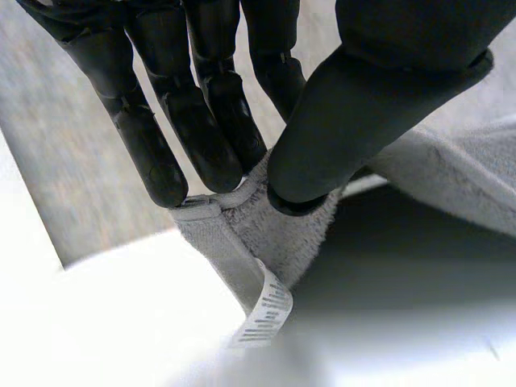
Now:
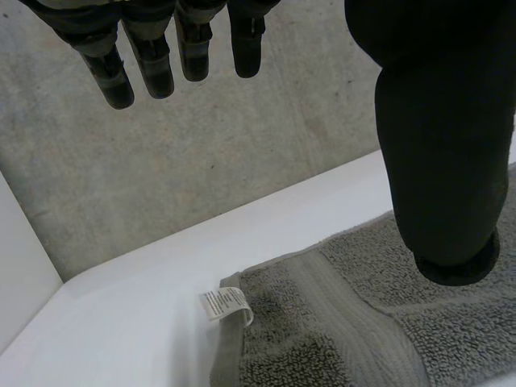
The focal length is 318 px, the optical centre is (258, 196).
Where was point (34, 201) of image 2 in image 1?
[41, 182]
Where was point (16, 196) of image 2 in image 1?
[24, 176]
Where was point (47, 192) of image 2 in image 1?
[55, 174]
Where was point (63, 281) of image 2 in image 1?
[63, 267]
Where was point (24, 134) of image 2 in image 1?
[37, 113]
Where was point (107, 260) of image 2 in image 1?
[110, 249]
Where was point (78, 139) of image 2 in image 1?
[91, 123]
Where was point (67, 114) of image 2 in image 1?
[82, 96]
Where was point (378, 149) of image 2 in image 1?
hidden
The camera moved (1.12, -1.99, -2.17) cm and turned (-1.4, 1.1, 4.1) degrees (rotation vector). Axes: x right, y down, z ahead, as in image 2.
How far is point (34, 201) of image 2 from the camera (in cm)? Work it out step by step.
In image 1: (41, 182)
Lens distortion: small
Without the rotation = (41, 182) rotated by (1.4, -1.1, -4.1) degrees = (31, 190)
Parallax in y = 190 - 201 = -11 px
Pixels from centre = 190 - 196 = -6 px
Depth = (focal length · move down - pixels from centre · move ahead) / parallax = (318 · (-1.99) - (-6) · (-2.17)) / (-11) = (-632.82 - 13.02) / (-11) = -645.84 / (-11) = 58.7 cm
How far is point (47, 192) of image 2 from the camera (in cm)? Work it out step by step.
In image 1: (55, 174)
Lens distortion: small
Without the rotation = (55, 174) rotated by (1.4, -1.1, -4.1) degrees = (45, 181)
Parallax in y = 181 - 192 = -11 px
Pixels from centre = 181 - 196 = -15 px
Depth = (focal length · move down - pixels from centre · move ahead) / parallax = (318 · (-1.99) - (-15) · (-2.17)) / (-11) = (-632.82 - 32.55) / (-11) = -665.37 / (-11) = 60.5 cm
